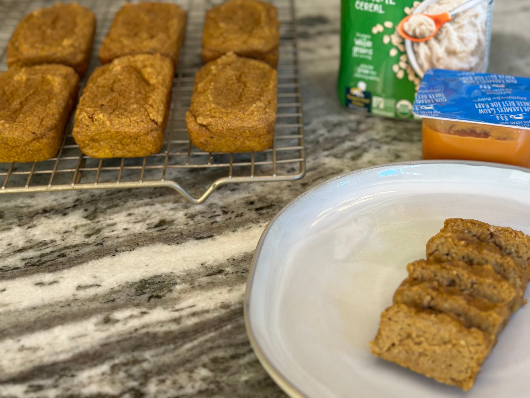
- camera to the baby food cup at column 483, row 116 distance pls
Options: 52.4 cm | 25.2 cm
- 52.4 cm
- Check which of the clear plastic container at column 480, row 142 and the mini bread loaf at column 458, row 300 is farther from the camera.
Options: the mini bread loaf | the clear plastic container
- the clear plastic container
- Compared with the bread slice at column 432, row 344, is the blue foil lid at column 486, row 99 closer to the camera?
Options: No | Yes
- No
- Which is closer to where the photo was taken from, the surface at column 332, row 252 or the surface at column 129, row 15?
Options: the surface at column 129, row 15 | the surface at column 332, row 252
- the surface at column 332, row 252
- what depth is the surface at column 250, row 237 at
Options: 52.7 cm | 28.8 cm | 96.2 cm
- 52.7 cm
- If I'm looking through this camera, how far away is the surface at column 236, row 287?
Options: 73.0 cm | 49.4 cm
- 49.4 cm
